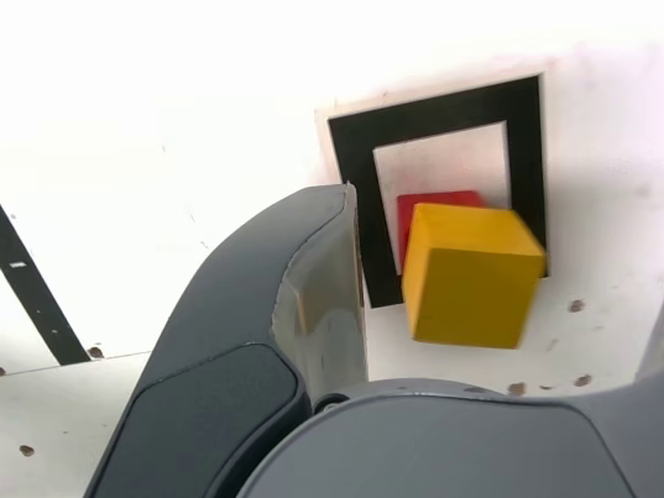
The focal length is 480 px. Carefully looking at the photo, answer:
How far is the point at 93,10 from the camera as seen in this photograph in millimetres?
202

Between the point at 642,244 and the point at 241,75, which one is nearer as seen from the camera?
the point at 241,75

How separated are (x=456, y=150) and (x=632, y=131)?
8.2cm

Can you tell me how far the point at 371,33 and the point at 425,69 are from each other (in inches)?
1.11

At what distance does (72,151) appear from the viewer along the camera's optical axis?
0.758ft

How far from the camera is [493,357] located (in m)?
0.280

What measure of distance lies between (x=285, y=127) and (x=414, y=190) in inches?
2.72

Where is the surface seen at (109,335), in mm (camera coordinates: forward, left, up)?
(280, 127, -49)

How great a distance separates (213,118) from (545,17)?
0.498 feet

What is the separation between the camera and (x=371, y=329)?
0.895 ft

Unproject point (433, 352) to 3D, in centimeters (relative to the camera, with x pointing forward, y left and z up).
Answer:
(27.9, -5.9, -6.0)

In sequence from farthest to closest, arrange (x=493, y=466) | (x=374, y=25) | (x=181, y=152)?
(x=181, y=152) → (x=374, y=25) → (x=493, y=466)

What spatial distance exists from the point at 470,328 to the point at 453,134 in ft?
0.311

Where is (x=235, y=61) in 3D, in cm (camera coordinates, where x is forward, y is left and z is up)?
(21.0, 4.2, 8.2)

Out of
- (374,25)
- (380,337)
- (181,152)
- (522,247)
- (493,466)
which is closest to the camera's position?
(493,466)

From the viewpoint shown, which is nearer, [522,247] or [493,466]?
[493,466]

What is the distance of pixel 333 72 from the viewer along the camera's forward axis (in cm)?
21.0

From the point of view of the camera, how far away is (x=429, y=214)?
0.603ft

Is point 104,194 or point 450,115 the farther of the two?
point 104,194

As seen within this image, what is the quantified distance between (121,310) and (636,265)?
0.280 m

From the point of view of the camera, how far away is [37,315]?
0.276m

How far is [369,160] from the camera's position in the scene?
0.749ft

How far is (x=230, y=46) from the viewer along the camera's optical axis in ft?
0.679
